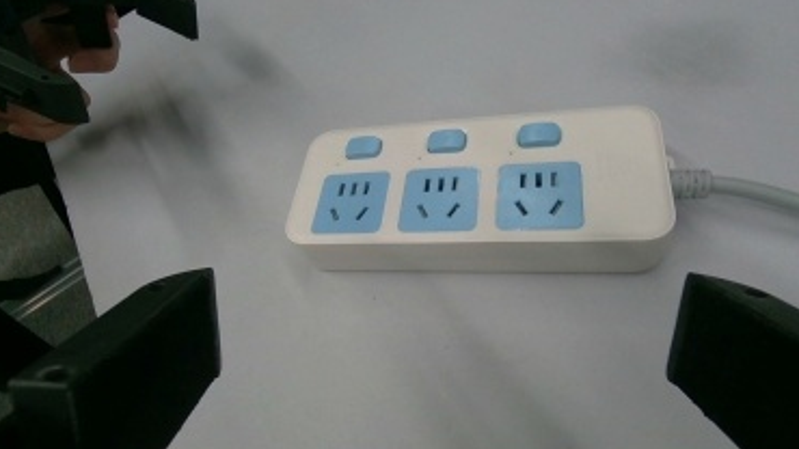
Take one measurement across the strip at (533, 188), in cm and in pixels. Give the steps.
Actual size ≈ 20.7 cm
Edges: (296, 188), (778, 188)
Size in the image = 778 − 296 = 482 px
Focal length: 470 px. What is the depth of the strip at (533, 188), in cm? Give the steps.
Depth = focal length × actual size ÷ size in the image = 470 × 20.7 ÷ 482 = 20.2 cm
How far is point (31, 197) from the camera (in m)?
1.603
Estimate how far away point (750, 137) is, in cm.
21.6
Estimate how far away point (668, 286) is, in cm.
19.2
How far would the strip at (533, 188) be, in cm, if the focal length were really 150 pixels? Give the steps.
Depth = focal length × actual size ÷ size in the image = 150 × 20.7 ÷ 482 = 6.4 cm
